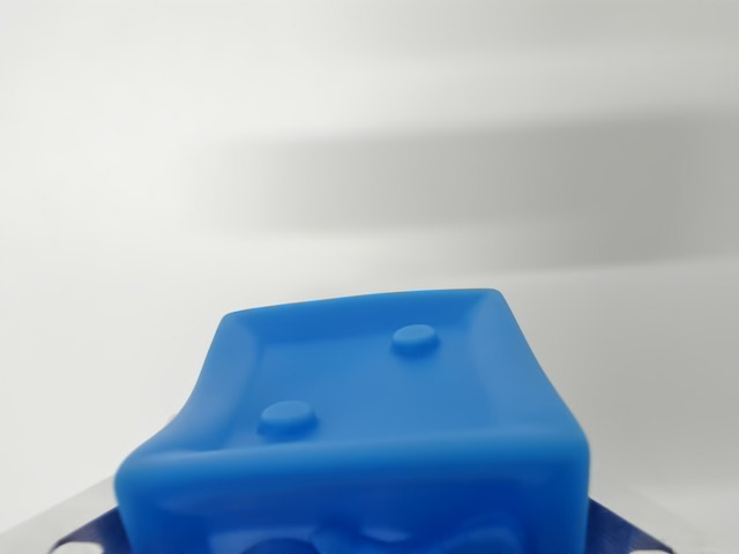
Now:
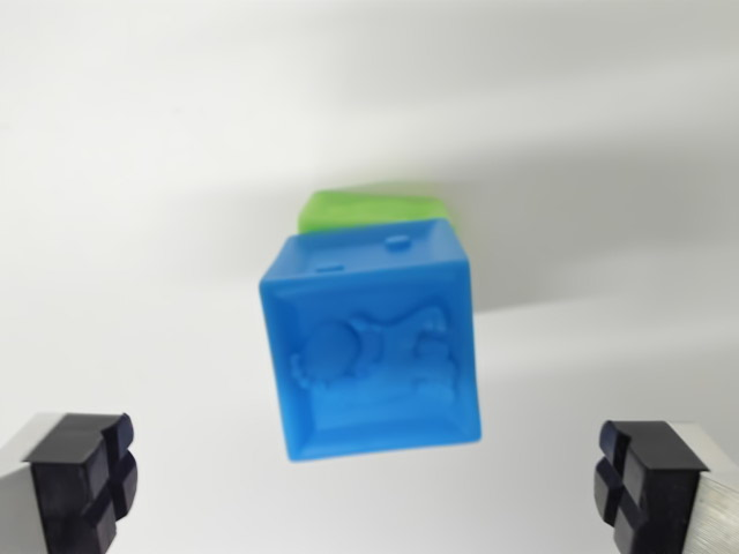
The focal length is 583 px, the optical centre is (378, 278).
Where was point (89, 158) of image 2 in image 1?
[95, 338]
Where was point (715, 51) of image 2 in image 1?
[602, 308]
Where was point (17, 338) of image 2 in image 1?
[20, 467]
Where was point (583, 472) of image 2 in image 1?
out of view
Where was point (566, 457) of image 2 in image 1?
out of view
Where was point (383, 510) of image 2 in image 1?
out of view
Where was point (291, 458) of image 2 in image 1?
out of view
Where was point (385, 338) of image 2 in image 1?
out of view
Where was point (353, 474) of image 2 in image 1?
out of view
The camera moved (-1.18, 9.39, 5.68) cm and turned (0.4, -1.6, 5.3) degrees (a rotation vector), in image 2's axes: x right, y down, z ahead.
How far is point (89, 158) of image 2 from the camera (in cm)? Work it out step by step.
Same point in image 1: (95, 338)
Lens distortion: small
Corrected for the turn = (95, 338) rotated by (-0.4, 1.6, -5.3) degrees = (121, 366)
Parallax in y = 366 − 158 = 208 px
Pixels from centre = 366 − 278 = 88 px
Depth = (focal length × move down − pixels from centre × move ahead) ÷ parallax = (583 × 9.39 − 88 × 5.68) ÷ 208 = (5474.37 − 499.84) ÷ 208 = 4974.53 ÷ 208 = 23.9 cm
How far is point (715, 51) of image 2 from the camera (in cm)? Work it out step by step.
Same point in image 1: (602, 308)
Lens distortion: small
Corrected for the turn = (602, 308) rotated by (-0.4, 1.6, -5.3) degrees = (623, 291)
Parallax in y = 291 − 51 = 240 px
Pixels from centre = 291 − 278 = 13 px
Depth = (focal length × move down − pixels from centre × move ahead) ÷ parallax = (583 × 9.39 − 13 × 5.68) ÷ 240 = (5474.37 − 73.84) ÷ 240 = 5400.53 ÷ 240 = 22.5 cm
